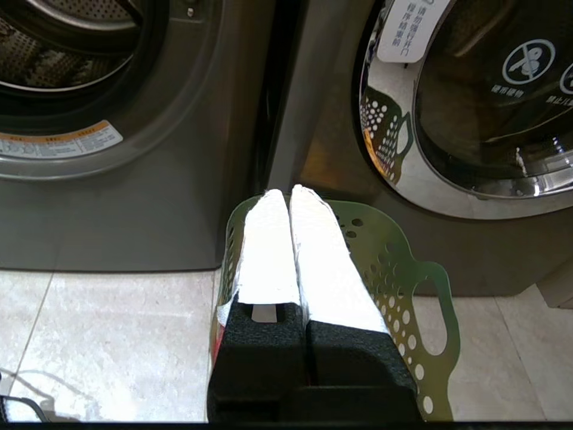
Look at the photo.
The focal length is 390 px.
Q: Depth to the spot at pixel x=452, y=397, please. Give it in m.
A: 0.804
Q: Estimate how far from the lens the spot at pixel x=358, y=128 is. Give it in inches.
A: 21.2
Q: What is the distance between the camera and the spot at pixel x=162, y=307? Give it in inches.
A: 30.9
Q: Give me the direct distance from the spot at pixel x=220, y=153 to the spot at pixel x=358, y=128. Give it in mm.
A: 212
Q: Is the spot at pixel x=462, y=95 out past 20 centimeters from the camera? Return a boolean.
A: true
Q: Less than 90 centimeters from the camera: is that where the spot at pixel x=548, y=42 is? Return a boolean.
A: true
